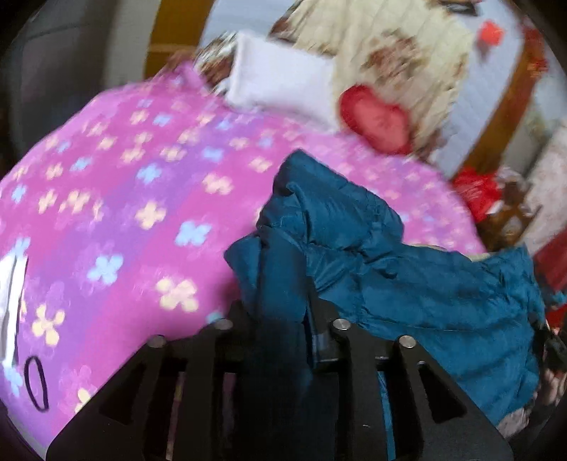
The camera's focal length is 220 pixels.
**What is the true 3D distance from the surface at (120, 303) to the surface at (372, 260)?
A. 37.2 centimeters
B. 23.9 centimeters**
B.

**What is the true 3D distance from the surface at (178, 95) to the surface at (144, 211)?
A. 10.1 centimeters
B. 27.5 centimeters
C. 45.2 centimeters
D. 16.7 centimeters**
C.

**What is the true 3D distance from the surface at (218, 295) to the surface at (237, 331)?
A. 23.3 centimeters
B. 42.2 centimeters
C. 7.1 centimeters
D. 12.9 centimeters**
D.

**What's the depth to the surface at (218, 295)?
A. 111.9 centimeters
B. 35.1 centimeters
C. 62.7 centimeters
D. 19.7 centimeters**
D.

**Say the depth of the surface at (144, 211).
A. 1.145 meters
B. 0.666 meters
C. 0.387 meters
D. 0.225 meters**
D.

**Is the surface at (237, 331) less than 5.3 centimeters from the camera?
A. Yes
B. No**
B.

